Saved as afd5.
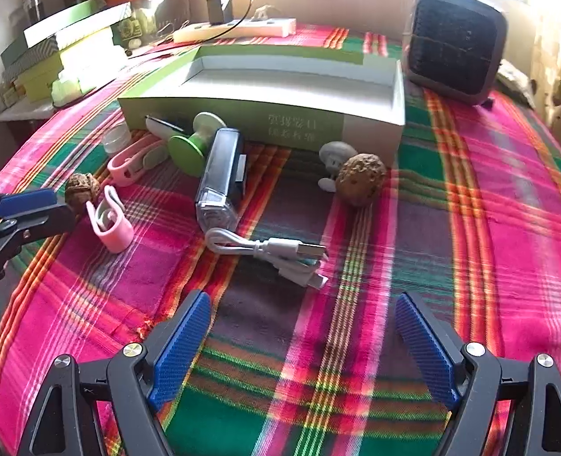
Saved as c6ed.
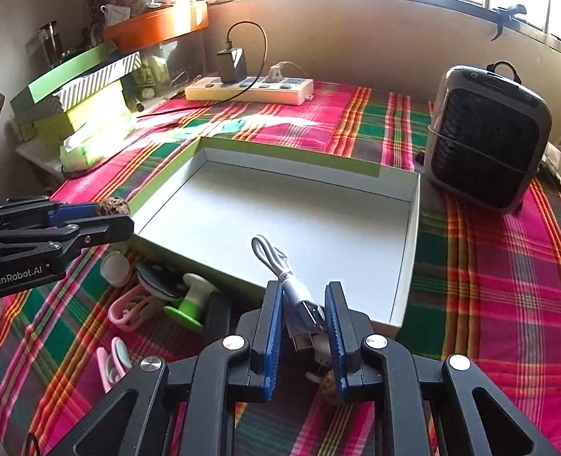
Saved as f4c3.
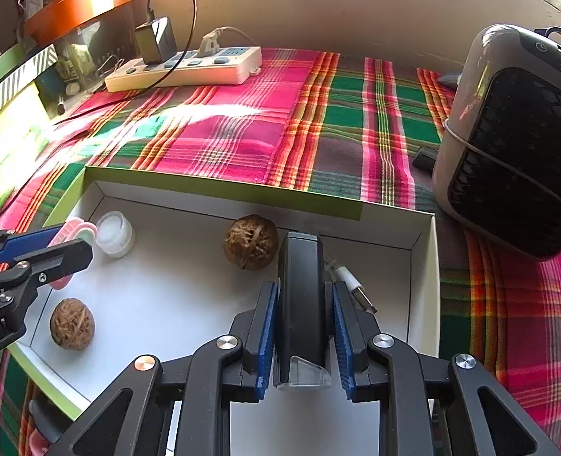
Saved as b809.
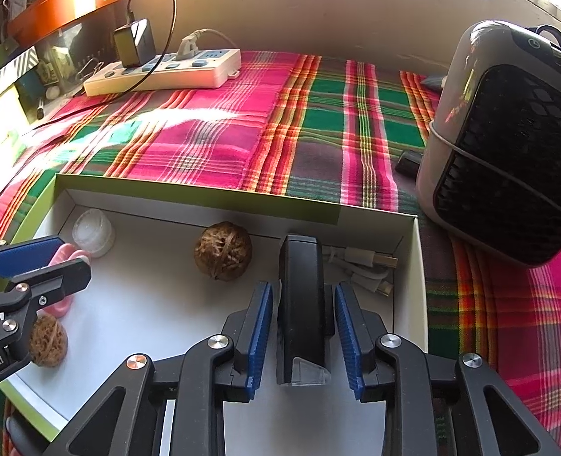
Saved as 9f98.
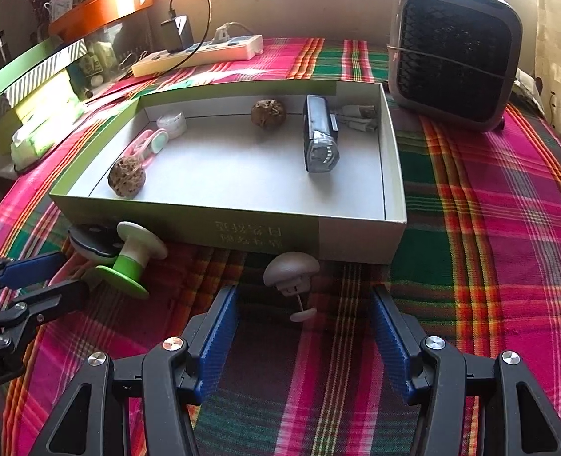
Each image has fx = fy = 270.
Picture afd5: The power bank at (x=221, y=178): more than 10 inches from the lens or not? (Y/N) N.
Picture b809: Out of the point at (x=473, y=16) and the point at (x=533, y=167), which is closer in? The point at (x=533, y=167) is closer to the camera.
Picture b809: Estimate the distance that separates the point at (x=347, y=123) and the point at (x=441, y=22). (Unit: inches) roughly 11.4 inches
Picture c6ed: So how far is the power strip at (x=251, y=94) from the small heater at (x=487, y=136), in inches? It comes to 15.0 inches.
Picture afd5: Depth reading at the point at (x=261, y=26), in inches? That's 15.6 inches.
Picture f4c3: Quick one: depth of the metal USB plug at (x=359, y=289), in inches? The camera is 4.9 inches from the metal USB plug at (x=359, y=289).
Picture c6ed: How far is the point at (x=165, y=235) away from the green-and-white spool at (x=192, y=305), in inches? That's roughly 3.9 inches.
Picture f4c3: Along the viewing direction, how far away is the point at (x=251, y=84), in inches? 11.4 inches or so.
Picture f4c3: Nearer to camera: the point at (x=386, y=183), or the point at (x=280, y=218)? The point at (x=280, y=218) is in front.
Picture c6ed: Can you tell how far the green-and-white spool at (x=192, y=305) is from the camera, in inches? Close to 6.6 inches.
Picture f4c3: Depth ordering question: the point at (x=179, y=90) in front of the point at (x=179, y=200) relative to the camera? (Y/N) N.
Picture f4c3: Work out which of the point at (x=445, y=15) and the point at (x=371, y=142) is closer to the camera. Should be the point at (x=371, y=142).
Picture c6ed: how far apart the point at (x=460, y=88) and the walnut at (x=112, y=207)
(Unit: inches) They're about 11.5 inches apart.
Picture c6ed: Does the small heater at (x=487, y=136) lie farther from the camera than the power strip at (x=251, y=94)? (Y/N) N.
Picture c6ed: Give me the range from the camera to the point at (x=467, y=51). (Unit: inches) The depth is 14.1 inches.
